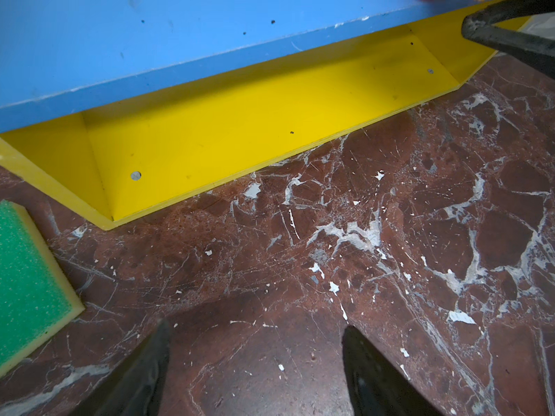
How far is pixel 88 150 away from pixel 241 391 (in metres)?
0.249

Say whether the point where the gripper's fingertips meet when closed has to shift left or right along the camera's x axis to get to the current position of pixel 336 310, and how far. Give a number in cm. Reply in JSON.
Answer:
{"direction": "right", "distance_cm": 6.5}

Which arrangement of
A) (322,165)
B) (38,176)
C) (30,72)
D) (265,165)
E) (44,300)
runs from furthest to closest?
1. (322,165)
2. (265,165)
3. (44,300)
4. (38,176)
5. (30,72)

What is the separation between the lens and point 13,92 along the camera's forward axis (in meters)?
0.091

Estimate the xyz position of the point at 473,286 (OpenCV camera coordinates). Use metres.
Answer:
(0.206, 0.078, 0.270)

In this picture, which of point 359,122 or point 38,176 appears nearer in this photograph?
point 38,176

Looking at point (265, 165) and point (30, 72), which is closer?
point (30, 72)

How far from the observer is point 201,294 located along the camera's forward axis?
209 mm

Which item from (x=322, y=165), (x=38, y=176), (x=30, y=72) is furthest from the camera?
(x=322, y=165)

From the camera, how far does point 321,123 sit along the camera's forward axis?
0.293m

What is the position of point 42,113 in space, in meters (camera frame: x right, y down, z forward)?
(-0.109, -0.041, 0.098)

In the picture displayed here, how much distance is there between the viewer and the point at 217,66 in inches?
5.01

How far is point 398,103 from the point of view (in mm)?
332

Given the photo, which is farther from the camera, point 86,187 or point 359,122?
point 359,122

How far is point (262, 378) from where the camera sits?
198mm

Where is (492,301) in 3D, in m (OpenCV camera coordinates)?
(0.223, 0.091, 0.268)

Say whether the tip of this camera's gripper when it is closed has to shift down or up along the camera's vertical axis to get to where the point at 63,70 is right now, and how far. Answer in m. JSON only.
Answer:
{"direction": "up", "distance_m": 0.111}

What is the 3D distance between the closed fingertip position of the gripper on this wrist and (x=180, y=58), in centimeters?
13.1

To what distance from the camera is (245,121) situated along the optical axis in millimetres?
271

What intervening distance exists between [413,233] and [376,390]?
241mm

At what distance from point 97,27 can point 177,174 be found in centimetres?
13.2

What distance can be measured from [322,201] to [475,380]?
0.207 meters

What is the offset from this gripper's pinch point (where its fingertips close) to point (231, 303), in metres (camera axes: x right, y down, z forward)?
(-0.033, 0.032, 0.118)

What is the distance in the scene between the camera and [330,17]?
0.492ft

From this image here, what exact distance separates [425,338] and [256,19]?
288mm

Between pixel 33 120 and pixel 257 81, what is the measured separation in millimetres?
243

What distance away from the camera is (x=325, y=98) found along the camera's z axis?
308mm
